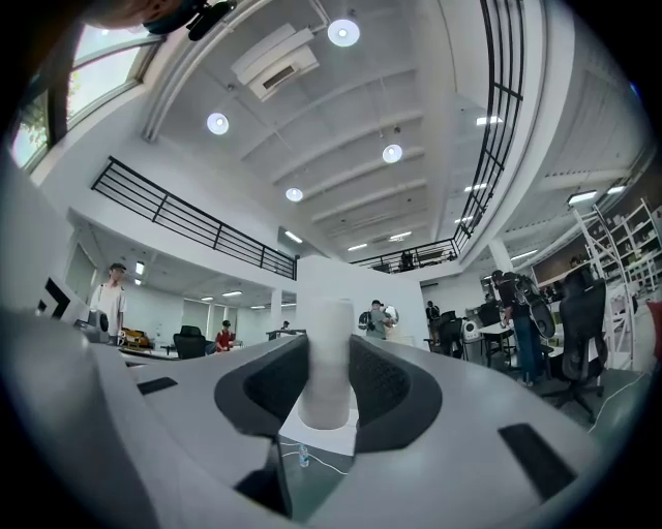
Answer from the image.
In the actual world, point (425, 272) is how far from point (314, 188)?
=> 5.28 m.
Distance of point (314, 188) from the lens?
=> 5.95 m.
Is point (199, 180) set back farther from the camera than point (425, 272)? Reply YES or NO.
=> NO.
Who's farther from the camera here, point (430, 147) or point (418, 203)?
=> Point (418, 203).
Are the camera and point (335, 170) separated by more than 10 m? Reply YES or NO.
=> NO.
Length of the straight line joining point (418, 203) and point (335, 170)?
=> 4.19 m.
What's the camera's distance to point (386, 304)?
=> 3.98 m.
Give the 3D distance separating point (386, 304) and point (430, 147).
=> 5.19 m.
